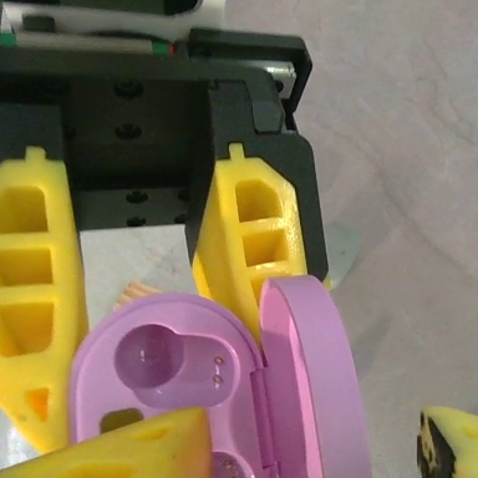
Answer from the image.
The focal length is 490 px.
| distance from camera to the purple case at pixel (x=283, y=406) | 10cm |
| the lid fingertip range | 2cm |
